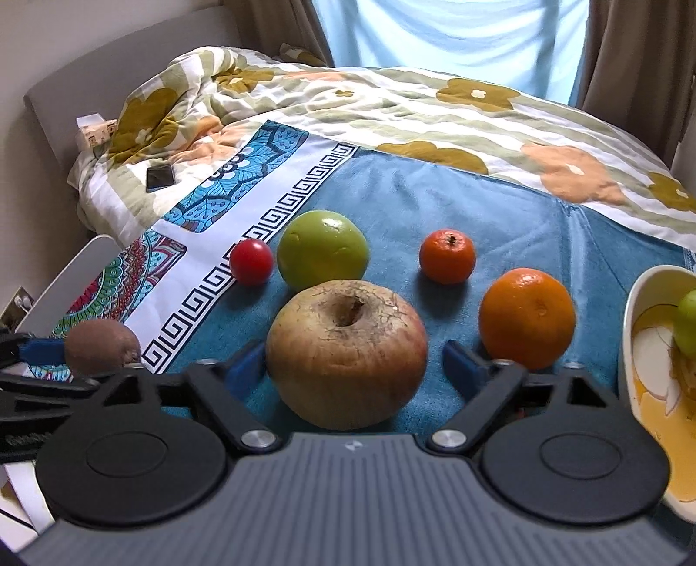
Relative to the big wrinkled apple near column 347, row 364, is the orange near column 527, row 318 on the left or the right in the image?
right

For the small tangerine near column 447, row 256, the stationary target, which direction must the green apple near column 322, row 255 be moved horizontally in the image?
right

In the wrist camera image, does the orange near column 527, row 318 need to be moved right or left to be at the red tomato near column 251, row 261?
left

